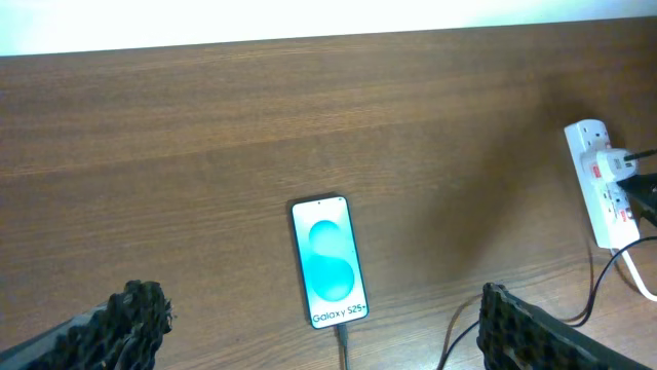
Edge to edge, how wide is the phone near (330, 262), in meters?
About 0.074 m.

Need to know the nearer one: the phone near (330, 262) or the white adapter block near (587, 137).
That's the phone.

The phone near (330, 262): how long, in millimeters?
Roughly 155 mm.

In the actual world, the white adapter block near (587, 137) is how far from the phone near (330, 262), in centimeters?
Somewhere around 46.8 cm.

